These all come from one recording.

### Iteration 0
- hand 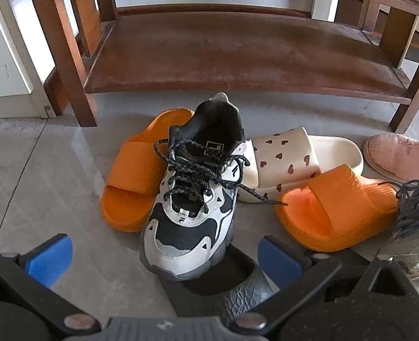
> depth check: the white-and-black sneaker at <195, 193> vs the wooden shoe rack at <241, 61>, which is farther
the wooden shoe rack

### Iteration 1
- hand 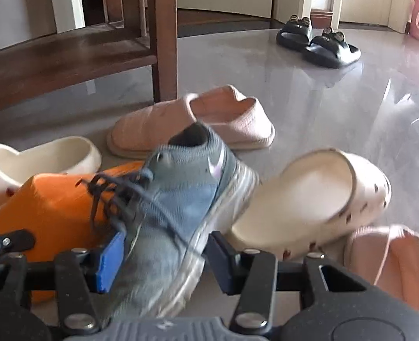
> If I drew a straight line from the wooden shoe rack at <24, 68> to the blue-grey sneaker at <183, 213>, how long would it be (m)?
about 0.393 m
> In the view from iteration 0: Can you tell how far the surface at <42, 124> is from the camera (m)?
about 0.523 m
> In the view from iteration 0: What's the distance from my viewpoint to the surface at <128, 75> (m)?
about 0.464 m
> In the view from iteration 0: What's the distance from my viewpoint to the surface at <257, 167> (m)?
about 0.412 m
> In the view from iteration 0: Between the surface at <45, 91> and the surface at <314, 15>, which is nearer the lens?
the surface at <45, 91>
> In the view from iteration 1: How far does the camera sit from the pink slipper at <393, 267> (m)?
about 0.261 m
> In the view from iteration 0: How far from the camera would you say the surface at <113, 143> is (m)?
about 0.499 m
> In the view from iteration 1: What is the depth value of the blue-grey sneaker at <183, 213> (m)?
about 0.211 m
